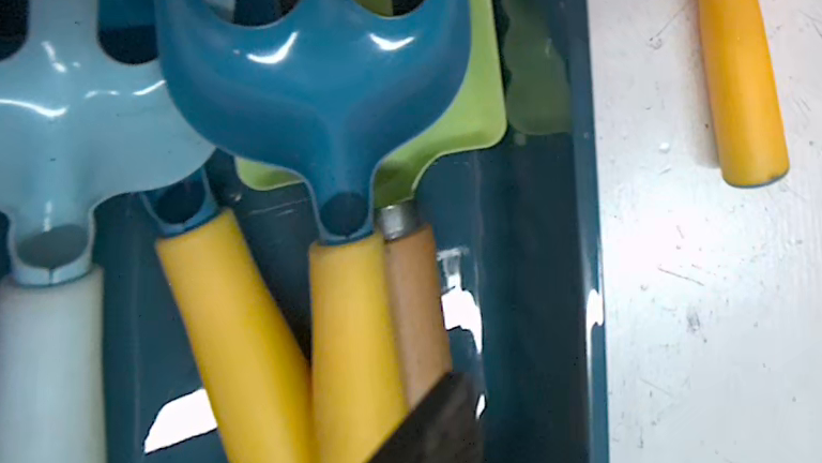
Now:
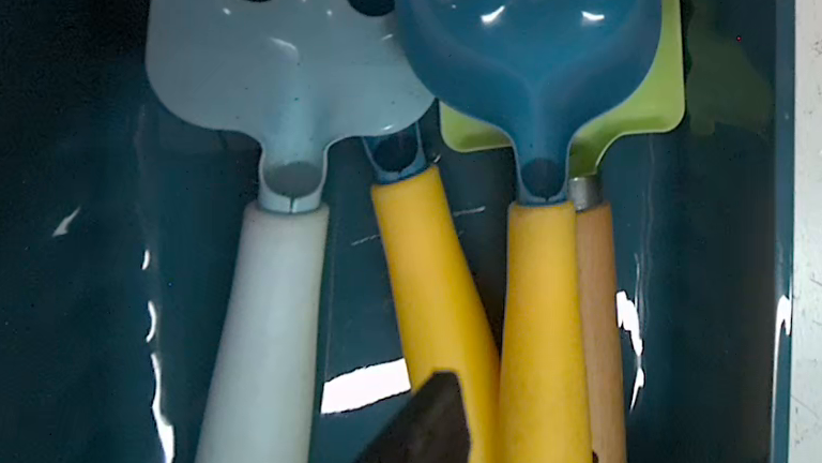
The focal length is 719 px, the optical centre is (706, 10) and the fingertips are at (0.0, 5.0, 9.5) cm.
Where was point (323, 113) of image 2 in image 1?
[85, 171]
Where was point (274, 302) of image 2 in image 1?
[42, 379]
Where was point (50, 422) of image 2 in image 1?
out of view
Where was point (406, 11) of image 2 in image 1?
[172, 57]
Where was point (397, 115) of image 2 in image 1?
[174, 165]
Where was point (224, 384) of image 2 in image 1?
out of view
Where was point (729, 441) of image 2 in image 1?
[561, 441]
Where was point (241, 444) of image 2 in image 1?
out of view
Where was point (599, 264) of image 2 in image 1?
[420, 288]
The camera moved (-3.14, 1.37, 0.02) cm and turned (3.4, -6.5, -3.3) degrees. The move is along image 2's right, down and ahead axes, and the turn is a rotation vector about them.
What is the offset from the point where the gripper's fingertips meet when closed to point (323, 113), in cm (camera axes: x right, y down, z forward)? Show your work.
Same point in image 1: (85, 171)
Lens distortion: small
Without the rotation = (85, 171) rotated by (-3.4, 6.5, 3.3) degrees = (200, 169)
Parallax in x = 200 - 323 = -123 px
Pixels from centre = 200 - 706 = -506 px
Depth = (focal length · move right - pixels from centre · move ahead) / parallax = (719 · (-3.14) - (-506) · 0.02) / (-123) = (-2257.66 - (-10.12)) / (-123) = -2247.54 / (-123) = 18.3 cm
Right of the camera = (x - centre x) · depth / focal length = (323 - 706) · 18.3 / 719 = -9.7 cm
Down from the camera = (y - centre y) · depth / focal length = (113 - 10) · 18.3 / 719 = 2.6 cm
Offset = (right, down, depth) - fingertips = (-9.7, 2.6, 18.3) - (0.0, 5.0, 9.5) = (-9.7, -2.4, 8.8) cm
Between the fingers? no
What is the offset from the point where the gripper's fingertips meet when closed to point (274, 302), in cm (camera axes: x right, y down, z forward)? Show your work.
Same point in image 1: (42, 379)
Lens distortion: small
Without the rotation = (42, 379) rotated by (-3.4, 6.5, 3.3) degrees = (144, 362)
Parallax in x = 144 - 274 = -130 px
Pixels from centre = 144 - 706 = -562 px
Depth = (focal length · move right - pixels from centre · move ahead) / parallax = (719 · (-3.14) - (-562) · 0.02) / (-130) = (-2257.66 - (-11.24)) / (-130) = -2246.42 / (-130) = 17.3 cm
Right of the camera ≈ -10.4 cm
Down from the camera ≈ 6.6 cm
Offset = (right, down, depth) - fingertips = (-10.4, 6.6, 17.3) - (0.0, 5.0, 9.5) = (-10.4, 1.6, 7.8) cm
Between the fingers? no
